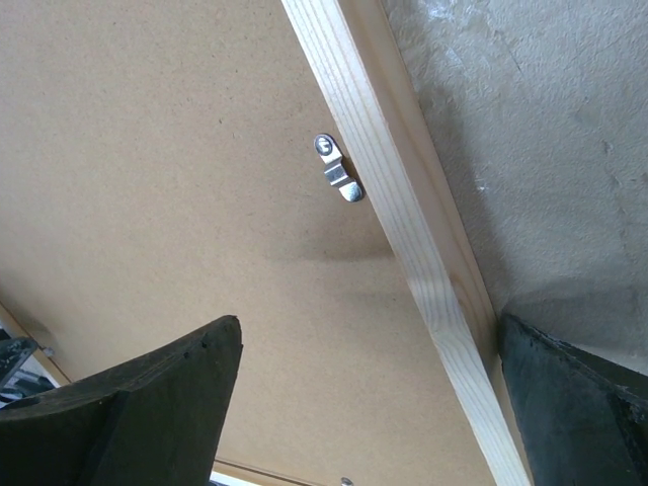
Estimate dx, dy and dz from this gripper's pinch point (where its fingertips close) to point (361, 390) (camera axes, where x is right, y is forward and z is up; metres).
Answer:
(0.003, 0.057, -0.041)

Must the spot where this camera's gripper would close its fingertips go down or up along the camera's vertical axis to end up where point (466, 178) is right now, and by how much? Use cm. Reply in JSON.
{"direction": "up", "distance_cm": 4.7}

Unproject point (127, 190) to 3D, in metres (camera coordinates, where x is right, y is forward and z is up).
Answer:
(-0.093, 0.222, 0.025)

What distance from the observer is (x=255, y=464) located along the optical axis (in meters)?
0.324

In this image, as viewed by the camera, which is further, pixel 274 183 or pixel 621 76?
pixel 274 183

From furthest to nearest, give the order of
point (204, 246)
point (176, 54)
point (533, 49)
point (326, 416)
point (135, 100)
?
point (326, 416)
point (204, 246)
point (135, 100)
point (176, 54)
point (533, 49)

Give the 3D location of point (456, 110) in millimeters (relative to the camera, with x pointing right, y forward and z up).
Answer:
(36, 116, 36)

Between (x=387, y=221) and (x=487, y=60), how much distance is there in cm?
4.9

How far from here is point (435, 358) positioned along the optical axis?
0.166 metres

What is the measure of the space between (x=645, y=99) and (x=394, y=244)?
0.072m

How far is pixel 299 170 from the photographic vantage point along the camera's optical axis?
15.5 cm

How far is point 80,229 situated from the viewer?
27.2cm

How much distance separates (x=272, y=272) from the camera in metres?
0.192

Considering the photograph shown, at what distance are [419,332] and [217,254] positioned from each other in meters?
0.100

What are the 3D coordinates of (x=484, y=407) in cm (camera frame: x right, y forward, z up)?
(5.3, 13.9, -5.5)

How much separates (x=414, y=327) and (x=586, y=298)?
0.203 ft

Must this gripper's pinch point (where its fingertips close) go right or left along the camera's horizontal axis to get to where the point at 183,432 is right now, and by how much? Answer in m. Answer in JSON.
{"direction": "left", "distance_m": 0.047}

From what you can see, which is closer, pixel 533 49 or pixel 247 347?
pixel 533 49

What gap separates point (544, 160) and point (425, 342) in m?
0.083

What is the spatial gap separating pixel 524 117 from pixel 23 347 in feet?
1.336

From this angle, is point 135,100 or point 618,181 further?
point 135,100

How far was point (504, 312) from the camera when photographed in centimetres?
14.2

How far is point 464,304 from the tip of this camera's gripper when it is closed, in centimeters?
3.5

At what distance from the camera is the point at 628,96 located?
92 millimetres

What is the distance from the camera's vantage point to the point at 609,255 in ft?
0.371

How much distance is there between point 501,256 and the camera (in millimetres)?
132

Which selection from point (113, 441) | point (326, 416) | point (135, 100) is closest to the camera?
point (113, 441)
